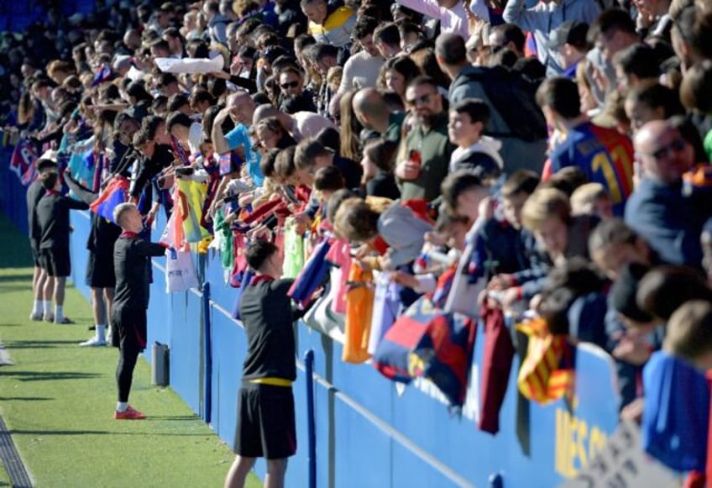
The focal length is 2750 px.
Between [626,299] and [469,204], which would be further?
[469,204]

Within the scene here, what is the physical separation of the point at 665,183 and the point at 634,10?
21.3ft

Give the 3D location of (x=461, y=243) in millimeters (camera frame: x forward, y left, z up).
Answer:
(12830, -492, 4)

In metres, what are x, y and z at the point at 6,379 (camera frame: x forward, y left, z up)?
(26.80, 3.41, -1.32)

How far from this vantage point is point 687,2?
45.1ft

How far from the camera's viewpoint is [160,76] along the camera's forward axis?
28341 millimetres

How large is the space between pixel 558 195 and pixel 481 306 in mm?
1359

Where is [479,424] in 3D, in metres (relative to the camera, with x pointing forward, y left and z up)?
(12.34, -0.55, -0.81)

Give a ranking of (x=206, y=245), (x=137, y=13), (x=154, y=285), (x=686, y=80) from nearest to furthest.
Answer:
(x=686, y=80) < (x=206, y=245) < (x=154, y=285) < (x=137, y=13)

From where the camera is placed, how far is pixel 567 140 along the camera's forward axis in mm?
12503

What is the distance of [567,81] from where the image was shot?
41.3 feet

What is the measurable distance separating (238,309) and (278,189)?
832mm

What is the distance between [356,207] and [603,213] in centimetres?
321

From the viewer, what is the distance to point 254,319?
17287 mm

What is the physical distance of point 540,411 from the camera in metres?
11.7

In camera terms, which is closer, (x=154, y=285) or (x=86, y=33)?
(x=154, y=285)

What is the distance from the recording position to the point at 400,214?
14.0 meters

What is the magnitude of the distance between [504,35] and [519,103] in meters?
1.95

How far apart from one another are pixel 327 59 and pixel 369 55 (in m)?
1.35

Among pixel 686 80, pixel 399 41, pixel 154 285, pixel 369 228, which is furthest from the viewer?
pixel 154 285

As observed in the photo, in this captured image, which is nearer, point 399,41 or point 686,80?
point 686,80

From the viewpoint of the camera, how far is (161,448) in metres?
21.7

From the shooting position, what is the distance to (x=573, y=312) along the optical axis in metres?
10.4
